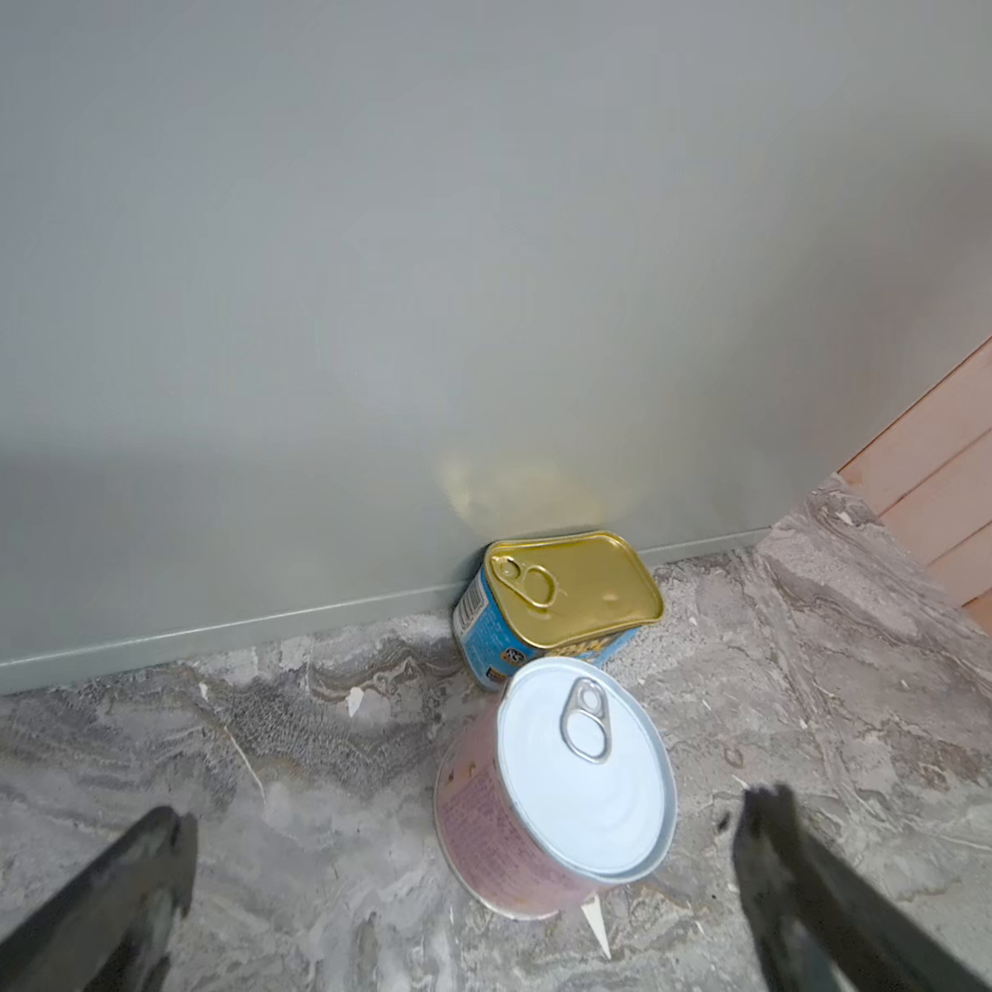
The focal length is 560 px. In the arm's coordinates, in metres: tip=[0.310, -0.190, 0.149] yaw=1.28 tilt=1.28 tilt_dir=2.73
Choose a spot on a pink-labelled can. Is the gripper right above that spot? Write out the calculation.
Pink-labelled can: pixel (553, 787)
Going straight down, the gripper lands at: (303, 976)
Error right in the picture ≈ 0.067 m
Error up in the picture ≈ 0.044 m
Picture right, in the arm's axes = (cos(yaw), sin(yaw)) = (cos(1.28), sin(1.28)) = (0.287, 0.958)
Picture up, in the arm's axes = (-sin(yaw), cos(yaw)) = (-0.958, 0.287)
Move = error right × picture right + error up × picture up = 0.067 × (0.287, 0.958) + 0.044 × (-0.958, 0.287) = (-0.023, 0.077) m
Target = tip + move = (0.310, -0.190) + (-0.023, 0.077) = (0.287, -0.113) m
Distance to move = √((-0.023)² + 0.077²) = 0.080 m
Lined up (within 0.02 m)? 0.080 ≥ 0.02, so no
